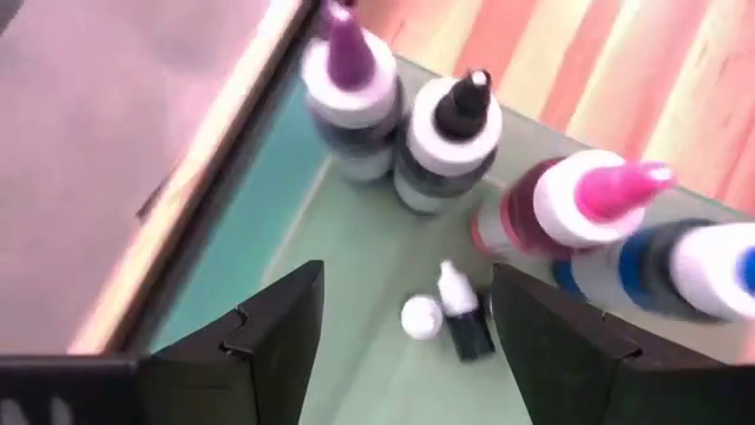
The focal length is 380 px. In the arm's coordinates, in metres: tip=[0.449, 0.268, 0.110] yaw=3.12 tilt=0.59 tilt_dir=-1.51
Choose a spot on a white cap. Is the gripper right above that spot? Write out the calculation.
White cap: at (420, 312)
Spot straight below the gripper: (410, 294)
Error right in the image ≈ 0.004 m
Error up in the image ≈ -0.009 m
Image right, in the arm's axes = (cos(yaw), sin(yaw)) = (cos(3.12), sin(3.12)) = (-1.000, 0.022)
Image up, in the arm's axes = (-sin(yaw), cos(yaw)) = (-0.022, -1.000)
Move = error right × image right + error up × image up = 0.004 × (-1.000, 0.022) + (-0.009) × (-0.022, -1.000) = (-0.004, 0.009) m
Goal = tip + move = (0.449, 0.268) + (-0.004, 0.009) = (0.445, 0.277) m
Distance to move = √((-0.004)² + 0.009²) = 0.010 m
Lined up (within 0.02 m)? 0.010 < 0.02, so yes
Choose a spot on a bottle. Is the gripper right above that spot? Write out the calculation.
Bottle: at (446, 152)
Spot straight below the gripper: (410, 294)
Error right in the image ≈ 0.010 m
Error up in the image ≈ 0.037 m
Image right, in the arm's axes = (cos(yaw), sin(yaw)) = (cos(3.12), sin(3.12)) = (-1.000, 0.022)
Image up, in the arm's axes = (-sin(yaw), cos(yaw)) = (-0.022, -1.000)
Move = error right × image right + error up × image up = 0.010 × (-1.000, 0.022) + 0.037 × (-0.022, -1.000) = (-0.011, -0.037) m
Goal = tip + move = (0.449, 0.268) + (-0.011, -0.037) = (0.438, 0.231) m
Distance to move = √((-0.011)² + (-0.037)²) = 0.039 m
Lined up (within 0.02 m)? 0.039 ≥ 0.02, so no
